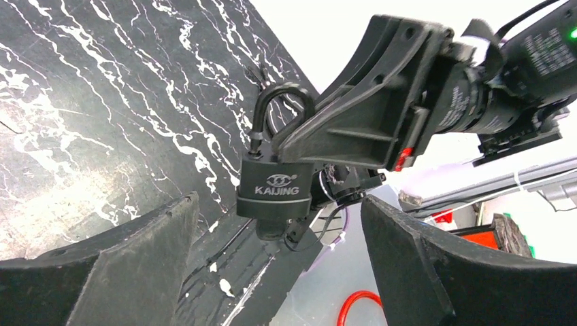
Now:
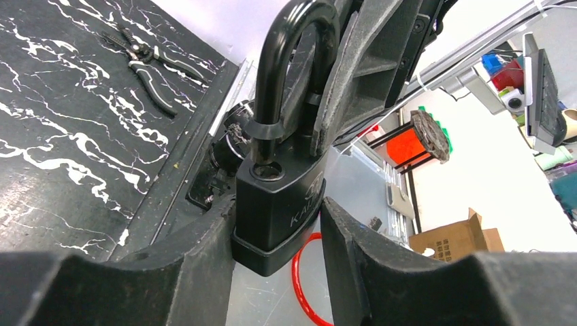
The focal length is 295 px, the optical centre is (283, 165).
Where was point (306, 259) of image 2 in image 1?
[355, 314]
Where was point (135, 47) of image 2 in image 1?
[268, 83]
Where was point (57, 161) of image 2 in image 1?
[191, 149]
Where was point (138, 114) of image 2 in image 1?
hidden
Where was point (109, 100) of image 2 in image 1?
[237, 116]
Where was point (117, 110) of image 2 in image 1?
[240, 125]
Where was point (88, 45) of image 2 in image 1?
[236, 73]
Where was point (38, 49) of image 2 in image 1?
[205, 68]
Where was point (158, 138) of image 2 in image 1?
hidden
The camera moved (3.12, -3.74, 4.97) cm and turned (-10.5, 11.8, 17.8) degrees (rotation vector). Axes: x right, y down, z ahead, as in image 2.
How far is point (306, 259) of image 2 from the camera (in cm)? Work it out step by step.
In image 1: (355, 314)
Lens distortion: small
Without the rotation = (355, 314) rotated by (10.5, -11.8, -17.8) degrees = (321, 231)
Disparity in y = 231 - 259 = -28 px
Pixels from centre = 231 - 165 = 66 px
Depth = (focal length * move down - pixels from centre * move ahead) / disparity = (295 * (-3.74) - 66 * 4.97) / (-28) = (-1103.3 - 328.02) / (-28) = -1431.32 / (-28) = 51.1 cm
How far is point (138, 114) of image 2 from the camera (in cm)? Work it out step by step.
In image 1: hidden, so can't triangulate
Depth ~ 42.9 cm
